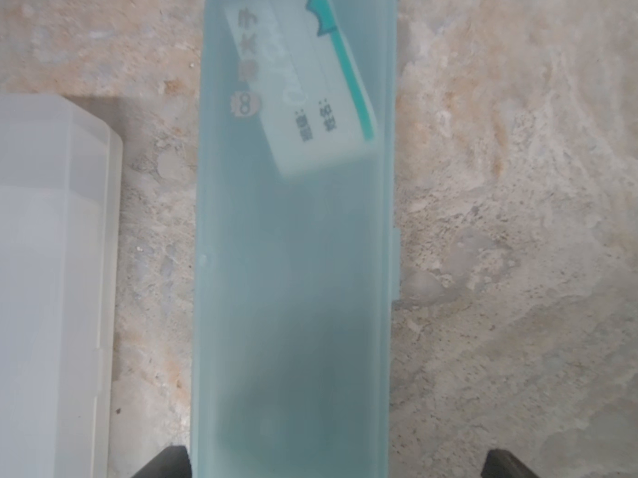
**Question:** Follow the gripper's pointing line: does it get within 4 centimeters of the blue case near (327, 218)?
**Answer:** No.

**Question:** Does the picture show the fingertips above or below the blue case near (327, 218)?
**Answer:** Below.

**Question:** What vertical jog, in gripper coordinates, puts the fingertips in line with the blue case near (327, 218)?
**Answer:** Up by 5.5 centimeters.

